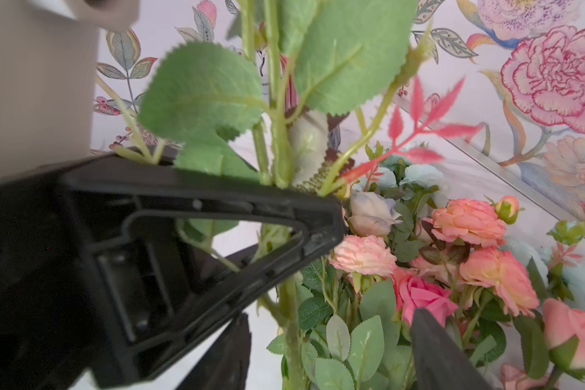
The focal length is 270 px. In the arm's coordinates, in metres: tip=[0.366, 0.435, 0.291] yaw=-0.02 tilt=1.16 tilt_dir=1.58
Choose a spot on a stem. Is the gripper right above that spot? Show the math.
Stem: pixel (556, 372)
Going straight down, the gripper lands at: (340, 384)
Gap right in the image ≈ 0.200 m
Gap up in the image ≈ 0.012 m
Image right, in the arm's axes = (cos(yaw), sin(yaw)) = (cos(-0.02), sin(-0.02)) = (1.000, -0.020)
Image up, in the arm's axes = (-sin(yaw), cos(yaw)) = (0.020, 1.000)
Move = gap right × image right + gap up × image up = 0.200 × (1.000, -0.020) + 0.012 × (0.020, 1.000) = (0.200, 0.008) m
Goal = tip + move = (0.366, 0.435) + (0.200, 0.008) = (0.566, 0.443) m
Length of the move = √(0.200² + 0.008²) = 0.200 m
Lined up (within 0.02 m)? 0.200 ≥ 0.02, so no
